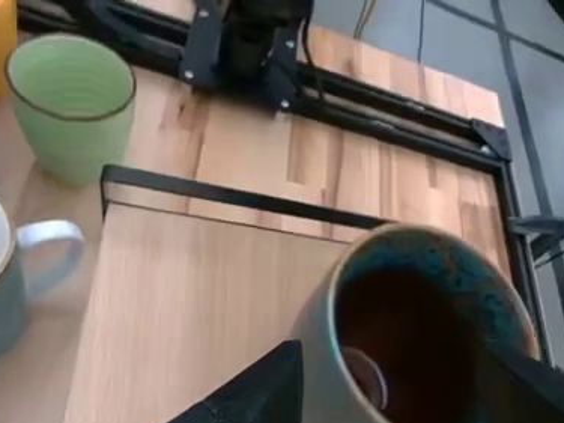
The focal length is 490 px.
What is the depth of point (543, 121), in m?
2.456
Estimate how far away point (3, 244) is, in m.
0.282
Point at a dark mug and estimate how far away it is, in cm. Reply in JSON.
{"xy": [415, 309], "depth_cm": 26.1}
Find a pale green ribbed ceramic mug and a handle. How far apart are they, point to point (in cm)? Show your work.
Pale green ribbed ceramic mug: pixel (71, 80), depth ≈ 39.3 cm
Handle: pixel (54, 231), depth ≈ 31.1 cm
Difference in the image plane ≈ 13.4 cm
Depth difference = 39.3 - 31.1 = 8.2 cm
Distance = √(difference in the image plane² + depth difference²) = √(13.4² + 8.2²) = 15.7 cm
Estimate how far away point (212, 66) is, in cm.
53.6
